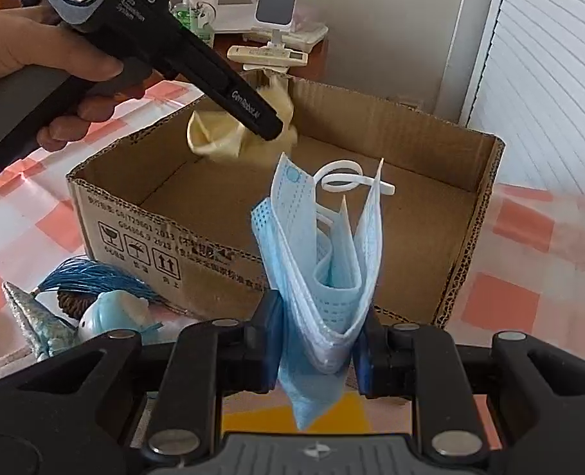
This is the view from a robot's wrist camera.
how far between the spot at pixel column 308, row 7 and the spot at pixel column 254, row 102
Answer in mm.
746 millimetres

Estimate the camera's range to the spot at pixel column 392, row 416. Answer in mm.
269 millimetres

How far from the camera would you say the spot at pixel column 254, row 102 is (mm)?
249 millimetres

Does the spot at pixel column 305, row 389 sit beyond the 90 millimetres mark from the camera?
yes

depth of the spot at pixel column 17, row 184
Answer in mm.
401 millimetres

